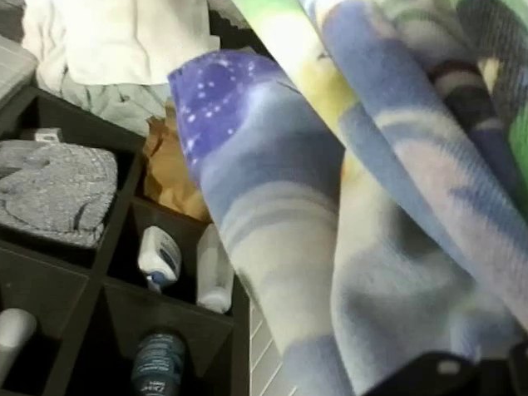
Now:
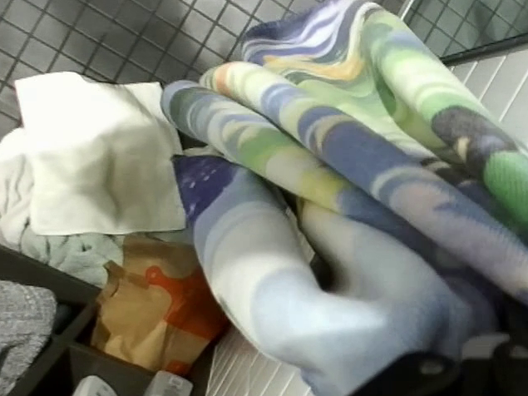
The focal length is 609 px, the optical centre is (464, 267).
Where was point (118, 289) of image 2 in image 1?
[162, 144]
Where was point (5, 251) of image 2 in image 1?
[50, 99]
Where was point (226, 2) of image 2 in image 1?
out of view
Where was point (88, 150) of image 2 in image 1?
out of view
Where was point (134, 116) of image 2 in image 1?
out of view
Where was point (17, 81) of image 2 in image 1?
out of view
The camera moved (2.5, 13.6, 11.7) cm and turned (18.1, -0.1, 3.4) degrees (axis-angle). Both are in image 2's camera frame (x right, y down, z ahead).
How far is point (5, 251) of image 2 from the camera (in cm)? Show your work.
Match in image 1: (50, 99)
Lens distortion: small
Without the rotation = (50, 99) rotated by (-18.1, 0.1, -3.4) degrees = (60, 319)
Parallax in y = 319 - 251 = 68 px
Pixels from centre = 319 - 267 = 52 px
Depth = (focal length * move down - pixels from centre * move ahead) / parallax = (609 * 13.6 - 52 * 11.7) / 68 = (8282.4 - 608.4) / 68 = 7674 / 68 = 112.9 cm
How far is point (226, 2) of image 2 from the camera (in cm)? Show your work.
Match in image 1: out of view, so can't triangulate
Depth by eye: about 124.8 cm
